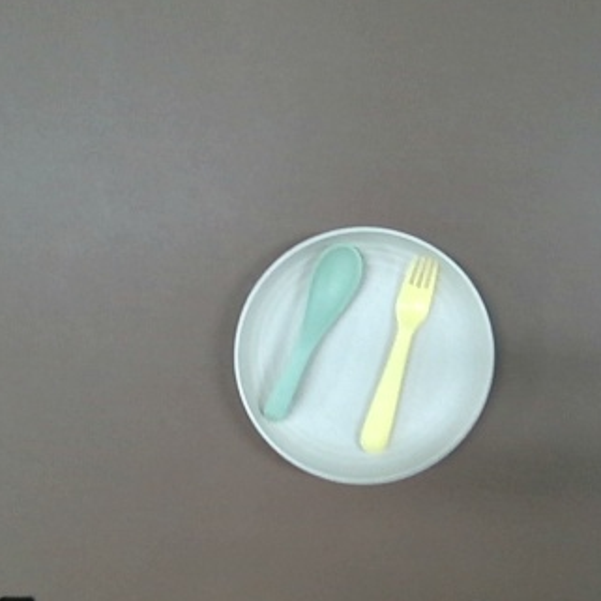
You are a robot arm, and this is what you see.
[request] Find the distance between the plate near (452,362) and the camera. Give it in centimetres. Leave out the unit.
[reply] 57.7
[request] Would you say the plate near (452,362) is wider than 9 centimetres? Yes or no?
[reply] Yes.
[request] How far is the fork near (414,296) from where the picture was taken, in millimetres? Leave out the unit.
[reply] 567
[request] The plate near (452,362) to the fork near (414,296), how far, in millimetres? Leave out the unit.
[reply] 61
